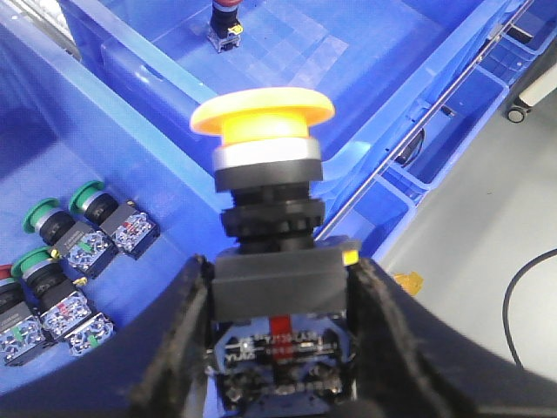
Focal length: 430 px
Depth to pixel (4, 14), please.
Options: 564 mm | 310 mm
Answer:
310 mm
Depth to pixel (70, 313), please.
Options: 556 mm | 345 mm
Answer:
345 mm
Depth to pixel (164, 400), please.
Options: 110 mm | 46 mm | 71 mm | 30 mm
Answer:
71 mm
